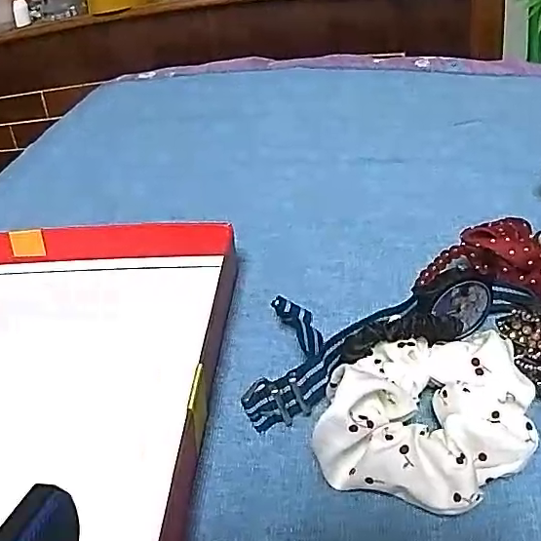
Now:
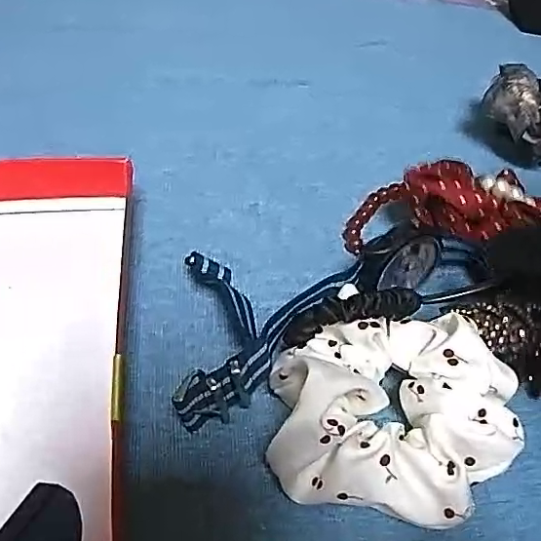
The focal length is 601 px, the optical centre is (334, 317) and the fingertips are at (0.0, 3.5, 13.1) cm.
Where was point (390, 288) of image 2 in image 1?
[430, 316]
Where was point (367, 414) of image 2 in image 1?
[398, 416]
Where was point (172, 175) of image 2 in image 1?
[273, 240]
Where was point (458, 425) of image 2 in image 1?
[473, 424]
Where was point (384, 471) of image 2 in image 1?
[402, 458]
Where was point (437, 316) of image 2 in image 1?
[474, 337]
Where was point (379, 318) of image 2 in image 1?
[416, 338]
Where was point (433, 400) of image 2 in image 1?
[454, 402]
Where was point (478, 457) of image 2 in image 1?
[490, 454]
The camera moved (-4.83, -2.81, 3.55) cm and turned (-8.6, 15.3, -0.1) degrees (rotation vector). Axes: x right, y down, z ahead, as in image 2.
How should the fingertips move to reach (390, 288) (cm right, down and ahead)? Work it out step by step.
In image 1: (430, 316)
Lens distortion: small
With the camera's turn undone = (430, 316) rotated by (8.6, -15.3, 0.1) degrees = (268, 225)
Parallax in x = 268 - 390 = -122 px
Pixels from centre = 268 - 334 = -66 px
Depth = (focal length * move right - pixels from centre * move ahead) / parallax = (601 * (-4.83) - (-66) * 3.55) / (-122) = (-2902.83 - (-234.3)) / (-122) = -2668.53 / (-122) = 21.9 cm
Right of the camera = (x - centre x) * depth / focal length = (390 - 334) * 21.9 / 601 = 2.0 cm
Down from the camera = (y - centre y) * depth / focal length = (288 - 317) * 21.9 / 601 = -1.1 cm
From the fingertips = (right, down, depth) - fingertips = (2.0, -1.1, 21.9) - (0.0, 3.5, 13.1) = (2.0, -4.6, 8.8) cm
Between the fingers? no
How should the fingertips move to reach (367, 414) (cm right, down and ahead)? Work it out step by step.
In image 1: (398, 416)
Lens distortion: small
With the camera's turn undone = (398, 416) rotated by (8.6, -15.3, 0.1) degrees = (236, 325)
Parallax in x = 236 - 367 = -131 px
Pixels from centre = 236 - 334 = -98 px
Depth = (focal length * move right - pixels from centre * move ahead) / parallax = (601 * (-4.83) - (-98) * 3.55) / (-131) = (-2902.83 - (-347.9)) / (-131) = -2554.93 / (-131) = 19.5 cm
Right of the camera = (x - centre x) * depth / focal length = (367 - 334) * 19.5 / 601 = 1.1 cm
Down from the camera = (y - centre y) * depth / focal length = (414 - 317) * 19.5 / 601 = 3.1 cm
From the fingertips = (right, down, depth) - fingertips = (1.1, 3.1, 19.5) - (0.0, 3.5, 13.1) = (1.1, -0.4, 6.4) cm
Between the fingers? no
